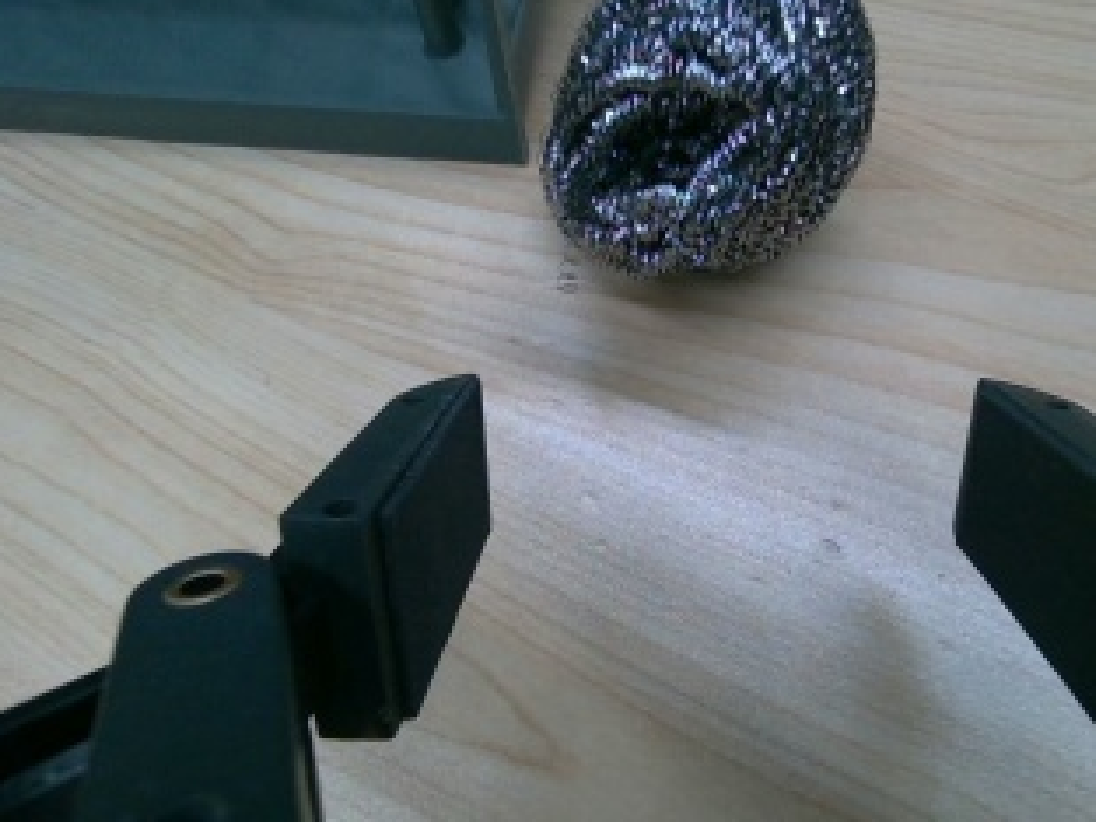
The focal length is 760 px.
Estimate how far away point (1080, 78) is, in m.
0.186
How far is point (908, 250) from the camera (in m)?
0.160
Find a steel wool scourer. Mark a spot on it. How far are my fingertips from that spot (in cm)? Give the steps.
Where the fingertips would meet: at (720, 446), depth ≈ 11.2 cm
Steel wool scourer: at (712, 127), depth ≈ 11.6 cm
Ahead = object depth - fingertip depth = 11.6 - 11.2 = 0.4 cm
Right of the fingertips ≈ -0.1 cm
Down from the fingertips ≈ -4.8 cm
Distance = sqrt(ahead^2 + right^2 + down^2) = sqrt(0.4^2 + (-0.1)^2 + (-4.8)^2) = 4.8 cm
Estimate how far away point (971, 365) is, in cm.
14.5
